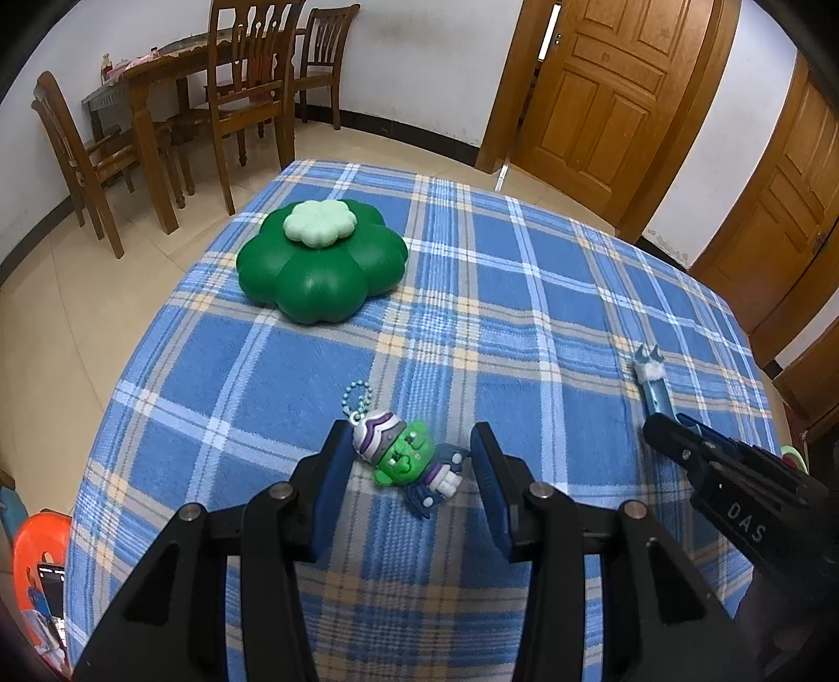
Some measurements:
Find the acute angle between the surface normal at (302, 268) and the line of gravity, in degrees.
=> 15
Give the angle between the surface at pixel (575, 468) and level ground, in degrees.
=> 0
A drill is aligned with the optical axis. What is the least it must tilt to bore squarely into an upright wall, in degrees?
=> 53
